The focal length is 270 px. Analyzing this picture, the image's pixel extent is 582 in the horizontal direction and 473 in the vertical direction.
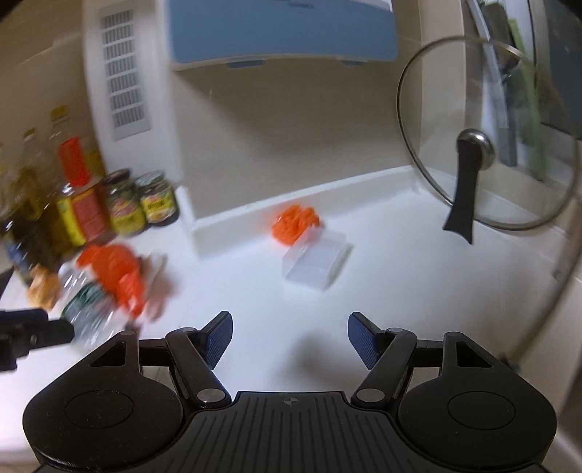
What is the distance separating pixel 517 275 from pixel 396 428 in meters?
0.388

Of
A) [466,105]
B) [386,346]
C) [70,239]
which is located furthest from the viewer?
[70,239]

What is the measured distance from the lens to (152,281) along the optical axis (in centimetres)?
34.4

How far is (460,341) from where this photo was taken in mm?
74

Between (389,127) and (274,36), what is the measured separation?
29.5 centimetres

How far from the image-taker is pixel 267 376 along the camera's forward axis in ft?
0.729

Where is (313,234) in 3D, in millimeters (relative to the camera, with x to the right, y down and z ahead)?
(36, -21, 372)

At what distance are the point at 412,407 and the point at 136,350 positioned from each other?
0.079 meters

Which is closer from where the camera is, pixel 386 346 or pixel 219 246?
pixel 386 346

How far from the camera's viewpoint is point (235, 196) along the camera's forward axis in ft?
1.196

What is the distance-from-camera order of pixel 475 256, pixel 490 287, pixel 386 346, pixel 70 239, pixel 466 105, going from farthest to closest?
pixel 70 239 → pixel 466 105 → pixel 475 256 → pixel 490 287 → pixel 386 346

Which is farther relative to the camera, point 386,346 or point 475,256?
point 475,256

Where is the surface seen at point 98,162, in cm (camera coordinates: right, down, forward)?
(-37.3, -17.2, 41.8)

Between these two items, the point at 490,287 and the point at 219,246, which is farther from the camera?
the point at 219,246

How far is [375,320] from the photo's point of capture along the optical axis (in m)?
0.265

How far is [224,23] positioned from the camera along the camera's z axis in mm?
184

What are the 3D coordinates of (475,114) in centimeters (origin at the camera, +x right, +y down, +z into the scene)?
(34.9, -25.1, 36.2)

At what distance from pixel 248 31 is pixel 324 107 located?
7.26 inches

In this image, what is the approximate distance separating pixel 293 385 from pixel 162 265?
0.268 m

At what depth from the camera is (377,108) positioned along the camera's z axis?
397 millimetres

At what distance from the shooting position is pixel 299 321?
0.273m

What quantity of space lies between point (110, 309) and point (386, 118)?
51.7cm

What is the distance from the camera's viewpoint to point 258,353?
0.244 meters
